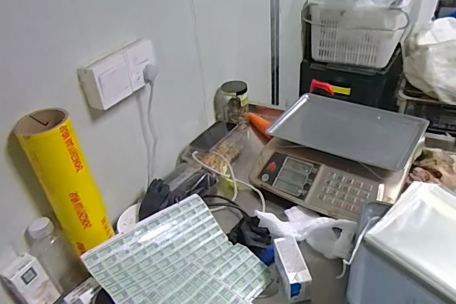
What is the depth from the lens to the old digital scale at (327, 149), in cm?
93.9
